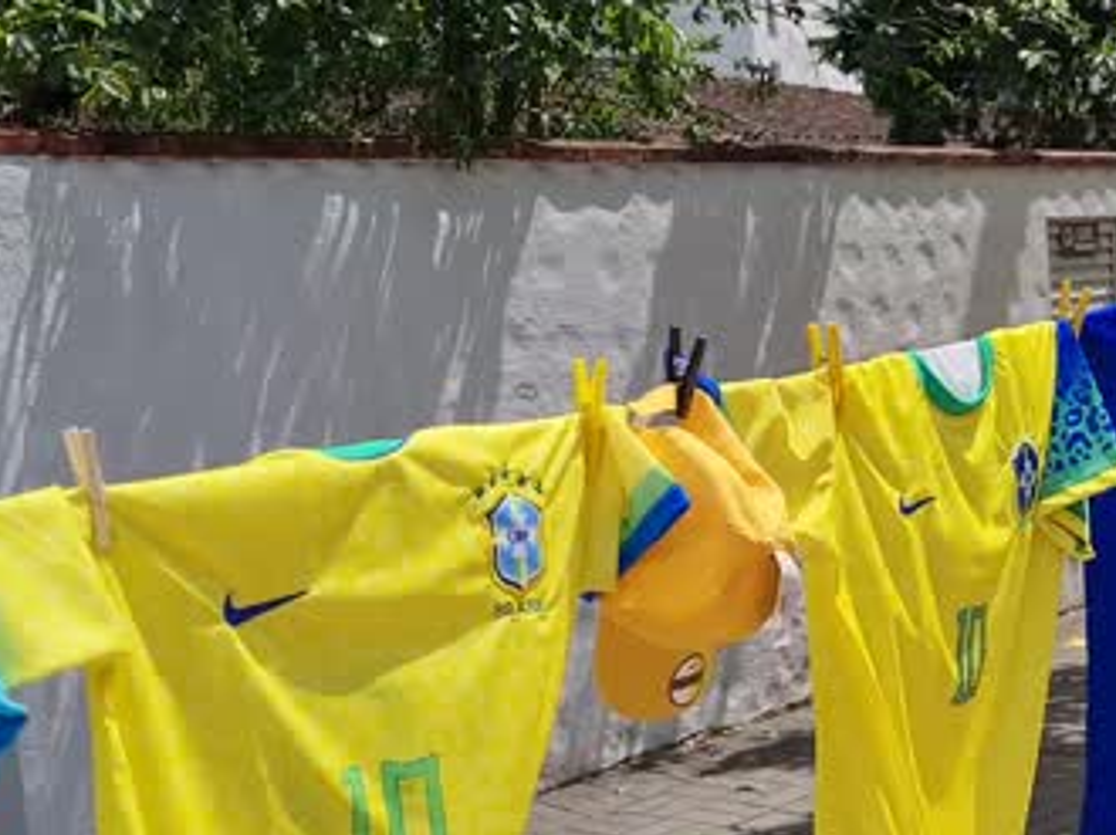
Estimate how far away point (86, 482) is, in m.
2.21
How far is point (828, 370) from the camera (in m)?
3.13
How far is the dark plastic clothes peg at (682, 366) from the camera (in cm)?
284.6
